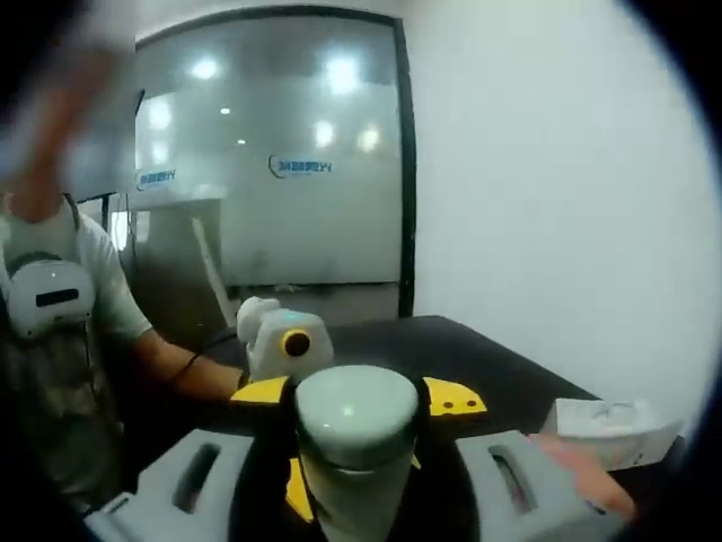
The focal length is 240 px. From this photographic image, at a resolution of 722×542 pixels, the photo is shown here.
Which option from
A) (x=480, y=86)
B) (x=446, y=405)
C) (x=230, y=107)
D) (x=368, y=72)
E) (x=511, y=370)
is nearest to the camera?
(x=446, y=405)

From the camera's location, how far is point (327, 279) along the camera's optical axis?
35.82 inches

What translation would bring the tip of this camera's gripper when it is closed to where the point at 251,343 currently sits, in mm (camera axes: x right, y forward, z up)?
(-106, 59, -10)

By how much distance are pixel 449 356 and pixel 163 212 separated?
1098 mm

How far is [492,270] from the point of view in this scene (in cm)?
53.5

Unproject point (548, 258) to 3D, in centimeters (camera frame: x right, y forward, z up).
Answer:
(38.3, 36.8, 2.4)

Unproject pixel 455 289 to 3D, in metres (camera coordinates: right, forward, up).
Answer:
(0.298, 0.693, -0.061)

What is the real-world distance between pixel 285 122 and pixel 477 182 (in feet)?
2.404

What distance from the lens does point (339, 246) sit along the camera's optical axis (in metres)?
0.902

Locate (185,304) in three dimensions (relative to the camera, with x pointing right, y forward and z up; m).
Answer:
(-0.705, 0.776, -0.141)

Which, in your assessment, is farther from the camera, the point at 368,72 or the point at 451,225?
the point at 368,72

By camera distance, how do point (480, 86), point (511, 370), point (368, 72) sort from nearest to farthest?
point (511, 370) < point (480, 86) < point (368, 72)

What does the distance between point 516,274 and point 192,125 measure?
1.236 m

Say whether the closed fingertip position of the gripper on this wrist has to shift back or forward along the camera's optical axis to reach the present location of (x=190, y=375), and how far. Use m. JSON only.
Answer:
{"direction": "forward", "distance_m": 0.129}

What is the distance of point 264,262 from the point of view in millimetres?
843

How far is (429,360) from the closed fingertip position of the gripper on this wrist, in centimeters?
37.5

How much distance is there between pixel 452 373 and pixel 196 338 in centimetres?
95.5

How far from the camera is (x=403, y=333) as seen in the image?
0.603 meters

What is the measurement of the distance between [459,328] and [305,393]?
63.9 centimetres

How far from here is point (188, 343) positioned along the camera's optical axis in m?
0.795

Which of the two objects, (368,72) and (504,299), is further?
(368,72)

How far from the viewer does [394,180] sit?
3.006 feet

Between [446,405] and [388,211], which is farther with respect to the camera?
[388,211]

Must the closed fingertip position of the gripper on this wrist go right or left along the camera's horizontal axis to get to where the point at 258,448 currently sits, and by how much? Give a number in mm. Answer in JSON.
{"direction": "left", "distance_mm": 42}

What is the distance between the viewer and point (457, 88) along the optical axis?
55.7 centimetres

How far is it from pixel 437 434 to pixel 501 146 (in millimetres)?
627

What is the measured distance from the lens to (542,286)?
38.7 centimetres
